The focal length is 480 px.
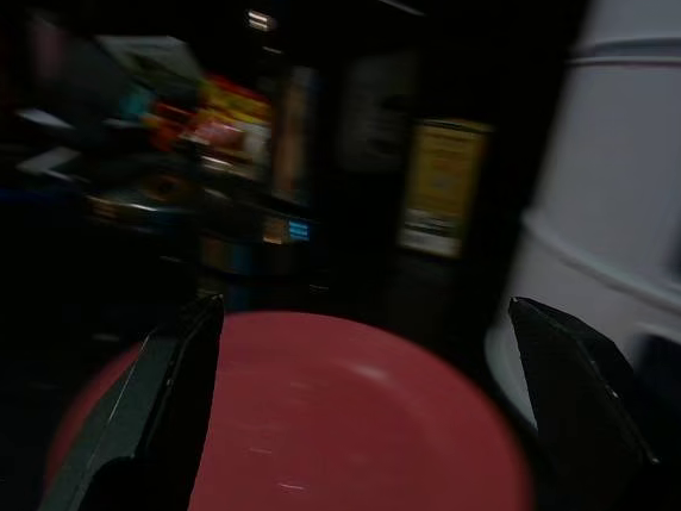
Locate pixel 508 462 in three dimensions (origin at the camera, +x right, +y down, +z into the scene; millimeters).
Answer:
(78, 96, 229)

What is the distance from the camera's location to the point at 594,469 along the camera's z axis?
0.252 ft

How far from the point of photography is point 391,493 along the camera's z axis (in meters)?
0.223

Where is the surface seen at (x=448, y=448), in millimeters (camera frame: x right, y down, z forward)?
(54, 97, 247)

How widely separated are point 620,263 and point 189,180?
517mm

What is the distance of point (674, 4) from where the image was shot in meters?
0.199

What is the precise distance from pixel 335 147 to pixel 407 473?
1.066ft

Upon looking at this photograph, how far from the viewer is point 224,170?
69.3 centimetres

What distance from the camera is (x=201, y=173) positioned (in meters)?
0.649

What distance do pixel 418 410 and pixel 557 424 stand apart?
195mm

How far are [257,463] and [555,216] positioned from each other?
0.198m

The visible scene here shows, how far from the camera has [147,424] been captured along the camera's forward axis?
2.72 inches

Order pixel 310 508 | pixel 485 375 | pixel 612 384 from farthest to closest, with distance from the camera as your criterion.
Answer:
1. pixel 485 375
2. pixel 310 508
3. pixel 612 384

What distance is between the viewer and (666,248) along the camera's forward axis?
0.212 meters

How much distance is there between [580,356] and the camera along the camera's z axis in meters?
0.082

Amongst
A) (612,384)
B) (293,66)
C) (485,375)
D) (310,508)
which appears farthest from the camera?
(293,66)

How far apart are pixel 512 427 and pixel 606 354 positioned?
22.0 cm

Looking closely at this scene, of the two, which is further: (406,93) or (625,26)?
(406,93)

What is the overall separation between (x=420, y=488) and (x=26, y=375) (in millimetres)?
222

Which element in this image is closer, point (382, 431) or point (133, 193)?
point (382, 431)

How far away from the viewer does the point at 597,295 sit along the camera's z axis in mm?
234

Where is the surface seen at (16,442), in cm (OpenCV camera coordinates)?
(-15.3, 8.8, 22.6)

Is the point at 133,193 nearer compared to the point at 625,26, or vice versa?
the point at 625,26
